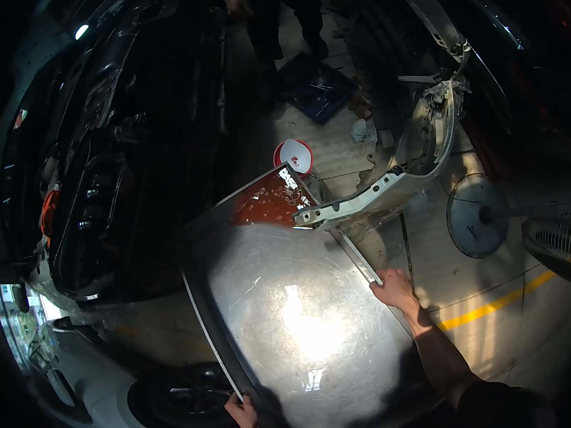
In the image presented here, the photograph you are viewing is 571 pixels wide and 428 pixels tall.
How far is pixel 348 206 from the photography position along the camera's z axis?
430 mm

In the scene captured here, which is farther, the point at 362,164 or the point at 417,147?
the point at 362,164

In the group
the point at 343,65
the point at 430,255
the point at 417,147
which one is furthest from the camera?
the point at 343,65

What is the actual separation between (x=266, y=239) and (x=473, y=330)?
4.233 feet

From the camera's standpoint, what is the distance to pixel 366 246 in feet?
3.43

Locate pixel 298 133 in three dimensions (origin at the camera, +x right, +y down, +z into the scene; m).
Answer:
(0.066, -0.441, 1.153)

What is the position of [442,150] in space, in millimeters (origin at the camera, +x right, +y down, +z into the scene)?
(420, -175, 466)

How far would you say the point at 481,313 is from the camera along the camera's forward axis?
0.79 m

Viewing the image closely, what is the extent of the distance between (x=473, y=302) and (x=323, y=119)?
135.4 cm

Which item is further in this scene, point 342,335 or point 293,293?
point 293,293

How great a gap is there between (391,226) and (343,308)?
627mm

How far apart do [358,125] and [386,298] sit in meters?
0.94

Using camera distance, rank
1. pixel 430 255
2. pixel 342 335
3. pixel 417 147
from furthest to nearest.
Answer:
pixel 430 255, pixel 417 147, pixel 342 335

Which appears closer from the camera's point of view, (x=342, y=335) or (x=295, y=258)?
(x=342, y=335)

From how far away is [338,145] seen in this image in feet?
3.63

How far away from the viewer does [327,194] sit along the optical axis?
1090 mm

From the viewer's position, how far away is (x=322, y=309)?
21.83 inches

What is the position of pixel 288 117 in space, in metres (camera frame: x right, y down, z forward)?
(0.008, -0.551, 1.177)

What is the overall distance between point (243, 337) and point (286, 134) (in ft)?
3.37

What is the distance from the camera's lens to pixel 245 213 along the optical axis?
2.408 ft

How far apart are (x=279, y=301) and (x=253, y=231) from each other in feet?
0.81

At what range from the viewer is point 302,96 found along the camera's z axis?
1.14 m

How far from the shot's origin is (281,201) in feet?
2.32
